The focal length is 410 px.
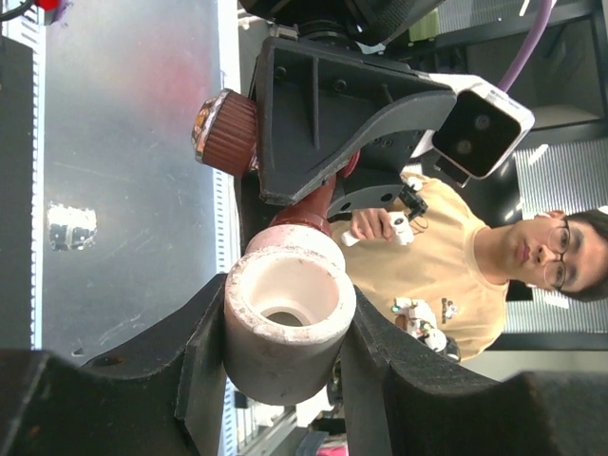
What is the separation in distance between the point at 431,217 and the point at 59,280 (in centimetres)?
81.5

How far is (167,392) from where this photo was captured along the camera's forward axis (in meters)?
0.076

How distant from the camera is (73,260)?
0.412m

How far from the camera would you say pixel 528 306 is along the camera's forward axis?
362.9cm

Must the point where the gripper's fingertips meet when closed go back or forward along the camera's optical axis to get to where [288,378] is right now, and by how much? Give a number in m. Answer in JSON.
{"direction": "back", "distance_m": 0.044}

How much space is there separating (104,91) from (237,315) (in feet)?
1.551

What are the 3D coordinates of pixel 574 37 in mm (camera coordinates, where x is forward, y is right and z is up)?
(3852, 2480, 1750)

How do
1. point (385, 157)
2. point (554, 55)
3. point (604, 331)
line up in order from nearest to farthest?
point (385, 157) → point (604, 331) → point (554, 55)

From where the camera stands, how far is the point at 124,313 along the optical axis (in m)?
0.098

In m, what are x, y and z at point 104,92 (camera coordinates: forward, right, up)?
(0.475, -0.237, 0.160)

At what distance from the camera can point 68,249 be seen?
0.406 m

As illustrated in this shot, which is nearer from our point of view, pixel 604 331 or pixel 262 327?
pixel 262 327

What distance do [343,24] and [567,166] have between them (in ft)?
13.685

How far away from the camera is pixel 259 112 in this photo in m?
0.175

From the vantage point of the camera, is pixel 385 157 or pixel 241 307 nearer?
pixel 241 307

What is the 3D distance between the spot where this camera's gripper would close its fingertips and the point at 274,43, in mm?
107

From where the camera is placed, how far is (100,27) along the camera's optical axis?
1.569 feet

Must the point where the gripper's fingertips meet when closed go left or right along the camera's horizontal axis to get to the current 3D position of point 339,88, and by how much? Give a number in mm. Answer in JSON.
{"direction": "right", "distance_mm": 24}

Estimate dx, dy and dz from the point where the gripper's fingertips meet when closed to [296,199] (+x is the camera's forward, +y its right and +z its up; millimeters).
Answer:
(3, 4, 31)

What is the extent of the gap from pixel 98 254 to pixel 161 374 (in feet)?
1.391

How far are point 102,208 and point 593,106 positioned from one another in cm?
439.1

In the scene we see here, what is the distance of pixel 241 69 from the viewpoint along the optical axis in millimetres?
877

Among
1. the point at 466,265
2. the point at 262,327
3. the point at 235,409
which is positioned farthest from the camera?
the point at 466,265

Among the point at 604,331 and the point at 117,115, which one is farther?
the point at 604,331

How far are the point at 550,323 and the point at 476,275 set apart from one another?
3165 millimetres

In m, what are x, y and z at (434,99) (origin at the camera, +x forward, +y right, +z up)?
(0.201, 0.063, 0.062)

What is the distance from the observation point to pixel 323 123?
0.587 feet
